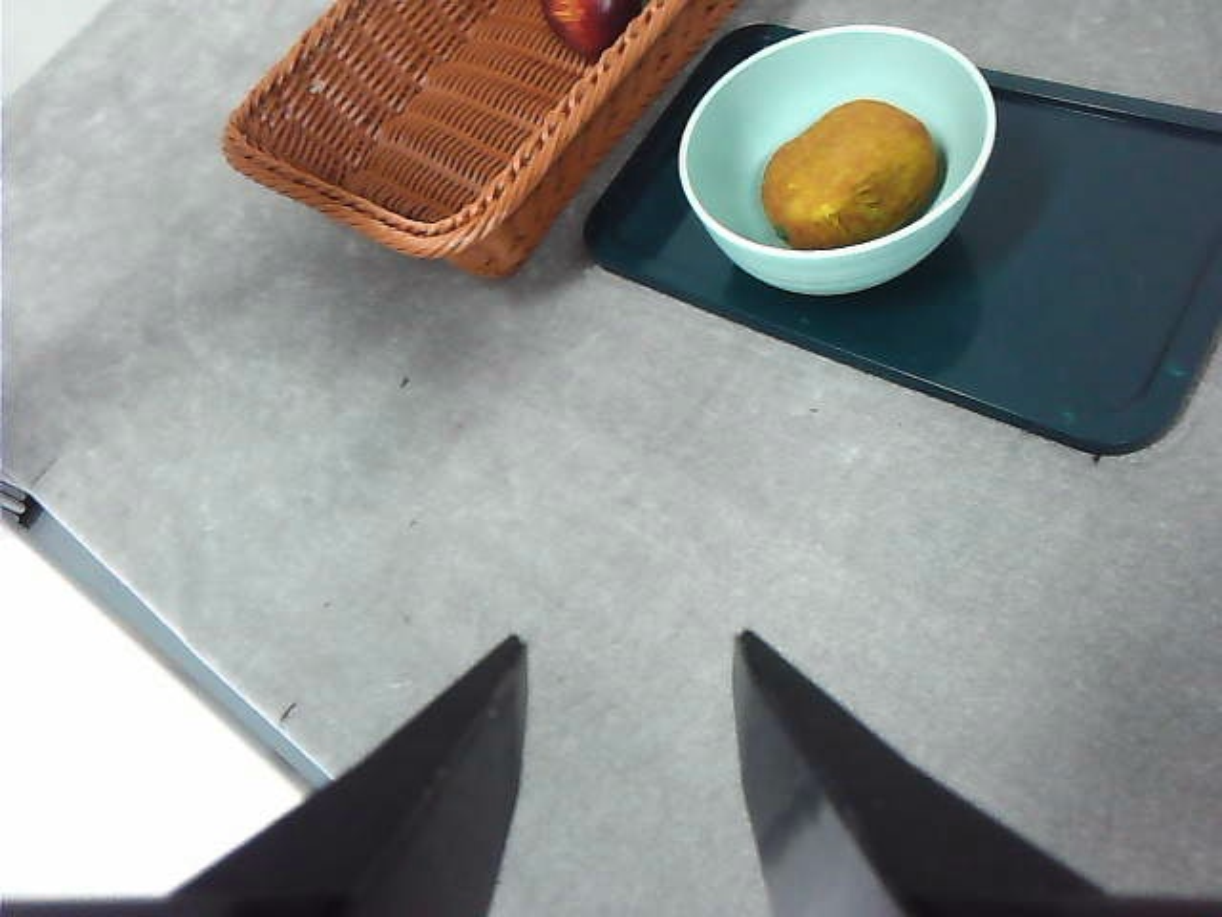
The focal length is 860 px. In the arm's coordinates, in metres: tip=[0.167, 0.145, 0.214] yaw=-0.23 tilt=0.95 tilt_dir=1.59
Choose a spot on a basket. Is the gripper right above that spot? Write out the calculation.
Basket: pixel (440, 125)
Where the gripper would land: (815, 841)
Error right in the picture ≈ -0.169 m
Error up in the picture ≈ 0.373 m
Picture right, in the arm's axes = (cos(yaw), sin(yaw)) = (cos(-0.23), sin(-0.23)) = (0.974, -0.228)
Picture up, in the arm's axes = (-sin(yaw), cos(yaw)) = (0.228, 0.974)
Move = error right × picture right + error up × picture up = -0.169 × (0.974, -0.228) + 0.373 × (0.228, 0.974) = (-0.080, 0.402) m
Goal = tip + move = (0.167, 0.145) + (-0.080, 0.402) = (0.087, 0.547) m
Distance to move = √((-0.080)² + 0.402²) = 0.410 m
Lined up (within 0.02 m)? 0.410 ≥ 0.02, so no
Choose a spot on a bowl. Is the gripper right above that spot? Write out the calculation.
Bowl: pixel (816, 71)
Where the gripper would land: (815, 841)
Error right in the picture ≈ 0.038 m
Error up in the picture ≈ 0.301 m
Picture right, in the arm's axes = (cos(yaw), sin(yaw)) = (cos(-0.23), sin(-0.23)) = (0.974, -0.228)
Picture up, in the arm's axes = (-sin(yaw), cos(yaw)) = (0.228, 0.974)
Move = error right × picture right + error up × picture up = 0.038 × (0.974, -0.228) + 0.301 × (0.228, 0.974) = (0.106, 0.285) m
Goal = tip + move = (0.167, 0.145) + (0.106, 0.285) = (0.273, 0.430) m
Distance to move = √(0.106² + 0.285²) = 0.304 m
Lined up (within 0.02 m)? 0.304 ≥ 0.02, so no
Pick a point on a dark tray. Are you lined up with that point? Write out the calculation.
Dark tray: pixel (1062, 314)
Where the gripper would land: (815, 841)
Error right in the picture ≈ 0.116 m
Error up in the picture ≈ 0.186 m
Picture right, in the arm's axes = (cos(yaw), sin(yaw)) = (cos(-0.23), sin(-0.23)) = (0.974, -0.228)
Picture up, in the arm's axes = (-sin(yaw), cos(yaw)) = (0.228, 0.974)
Move = error right × picture right + error up × picture up = 0.116 × (0.974, -0.228) + 0.186 × (0.228, 0.974) = (0.155, 0.155) m
Goal = tip + move = (0.167, 0.145) + (0.155, 0.155) = (0.322, 0.300) m
Distance to move = √(0.155² + 0.155²) = 0.219 m
Lined up (within 0.02 m)? 0.219 ≥ 0.02, so no
